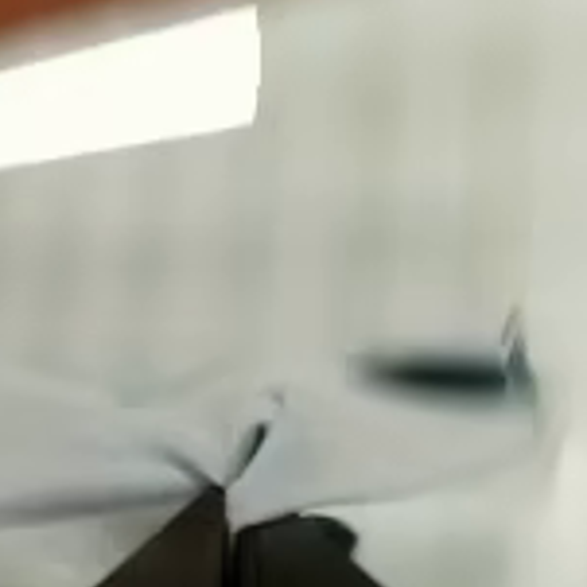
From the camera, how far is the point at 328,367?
Approx. 19.4 in
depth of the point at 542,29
Approx. 18.6 in
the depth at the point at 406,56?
Approx. 19.7 in
